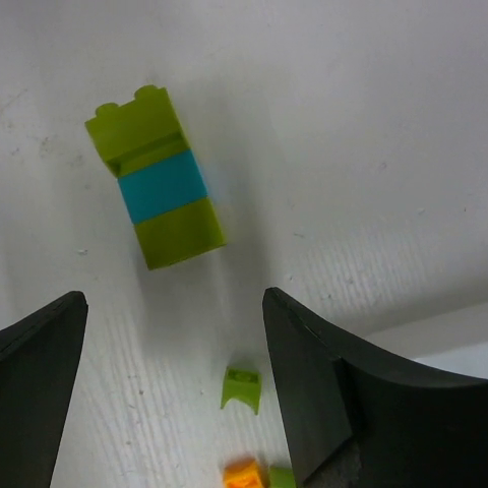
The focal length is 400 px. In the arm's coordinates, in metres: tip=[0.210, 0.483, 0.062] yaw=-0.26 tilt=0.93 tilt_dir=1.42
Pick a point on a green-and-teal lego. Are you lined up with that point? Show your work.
Green-and-teal lego: pixel (139, 139)
Spot straight below the gripper: (188, 292)
Error right in the picture ≈ -0.009 m
Error up in the picture ≈ 0.058 m
Picture right, in the arm's axes = (cos(yaw), sin(yaw)) = (cos(-0.26), sin(-0.26)) = (0.966, -0.257)
Picture up, in the arm's axes = (-sin(yaw), cos(yaw)) = (0.257, 0.966)
Move = error right * picture right + error up * picture up = -0.009 * (0.966, -0.257) + 0.058 * (0.257, 0.966) = (0.006, 0.058) m
New position = tip + move = (0.210, 0.483) + (0.006, 0.058) = (0.216, 0.541) m
Distance to move = sqrt(0.006^2 + 0.058^2) = 0.058 m
Lined up (within 0.02 m)? 0.058 >= 0.02, so no
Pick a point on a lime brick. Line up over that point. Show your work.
Lime brick: pixel (184, 233)
Spot straight below the gripper: (188, 292)
Error right in the picture ≈ 0.005 m
Error up in the picture ≈ 0.024 m
Picture right, in the arm's axes = (cos(yaw), sin(yaw)) = (cos(-0.26), sin(-0.26)) = (0.966, -0.257)
Picture up, in the arm's axes = (-sin(yaw), cos(yaw)) = (0.257, 0.966)
Move = error right * picture right + error up * picture up = 0.005 * (0.966, -0.257) + 0.024 * (0.257, 0.966) = (0.011, 0.022) m
New position = tip + move = (0.210, 0.483) + (0.011, 0.022) = (0.221, 0.505) m
Distance to move = sqrt(0.011^2 + 0.022^2) = 0.025 m
Lined up before moving (within 0.02 m)? 0.025 >= 0.02, so no
